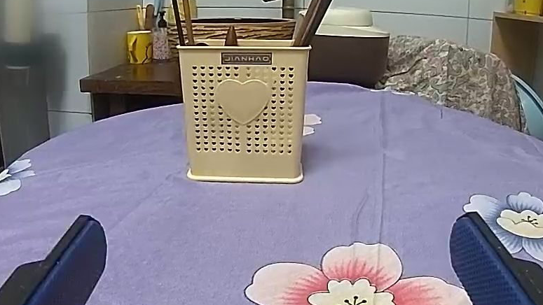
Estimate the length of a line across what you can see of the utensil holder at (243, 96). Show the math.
Physical span ≈ 13.1 cm
Opposite edges: (184, 111), (303, 111)
Span in the image = 303 − 184 = 119 px
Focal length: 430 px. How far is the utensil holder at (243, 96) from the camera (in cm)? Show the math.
Depth = focal length × physical span ÷ span in the image = 430 × 13.1 ÷ 119 = 47.3 cm
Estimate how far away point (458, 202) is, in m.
0.426
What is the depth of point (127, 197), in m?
0.434
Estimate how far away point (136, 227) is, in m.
0.373
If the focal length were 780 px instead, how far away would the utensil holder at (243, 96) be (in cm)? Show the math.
Depth = focal length × physical span ÷ span in the image = 780 × 13.1 ÷ 119 = 85.9 cm
